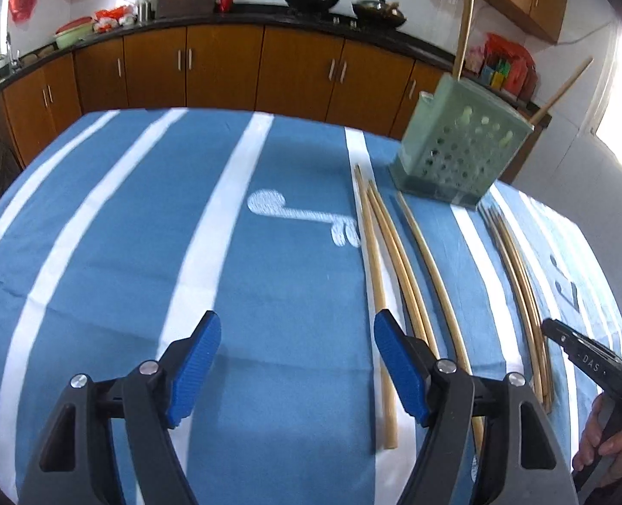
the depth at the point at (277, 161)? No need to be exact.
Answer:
0.28 m.
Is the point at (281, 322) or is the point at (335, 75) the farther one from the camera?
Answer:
The point at (335, 75) is more distant.
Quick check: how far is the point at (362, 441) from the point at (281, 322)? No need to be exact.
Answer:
I get 0.09 m.
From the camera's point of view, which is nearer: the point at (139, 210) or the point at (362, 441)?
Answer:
The point at (362, 441) is in front.
